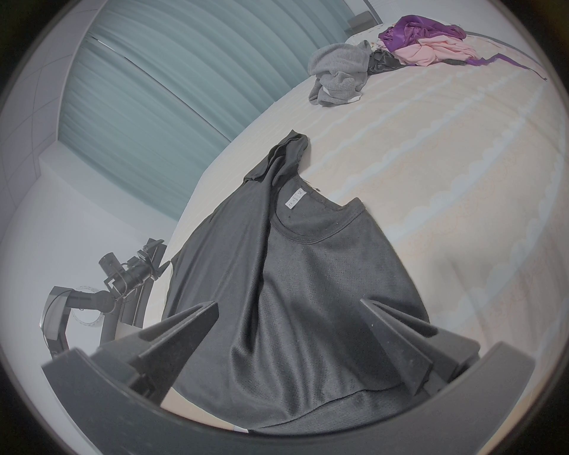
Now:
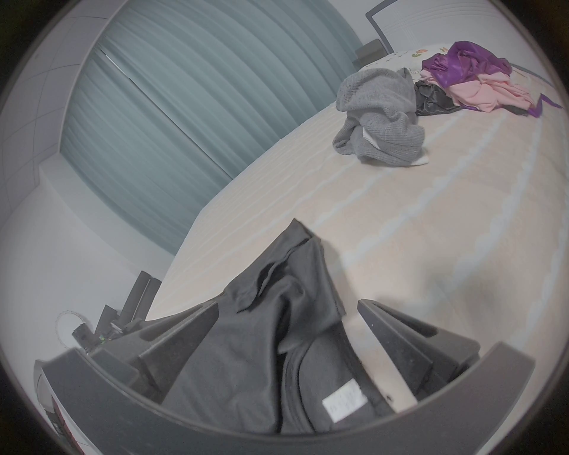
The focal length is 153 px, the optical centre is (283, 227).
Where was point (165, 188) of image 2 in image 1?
[167, 156]
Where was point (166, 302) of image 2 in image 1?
[181, 236]
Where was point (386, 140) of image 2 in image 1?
[330, 89]
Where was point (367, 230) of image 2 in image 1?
[314, 134]
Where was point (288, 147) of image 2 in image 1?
[280, 106]
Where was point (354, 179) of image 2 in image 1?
[316, 115]
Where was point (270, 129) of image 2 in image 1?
[265, 94]
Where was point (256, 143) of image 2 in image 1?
[252, 107]
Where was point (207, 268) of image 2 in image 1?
[217, 193]
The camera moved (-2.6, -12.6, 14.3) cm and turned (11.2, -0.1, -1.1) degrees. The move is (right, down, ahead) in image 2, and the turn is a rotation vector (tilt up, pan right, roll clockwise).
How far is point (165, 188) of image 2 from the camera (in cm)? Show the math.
Match in image 1: (167, 156)
Lens distortion: too large to triangulate
Estimated depth ≈ 139.5 cm
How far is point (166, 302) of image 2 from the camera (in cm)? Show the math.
Match in image 1: (181, 236)
Lens distortion: too large to triangulate
Estimated depth ≈ 43.4 cm
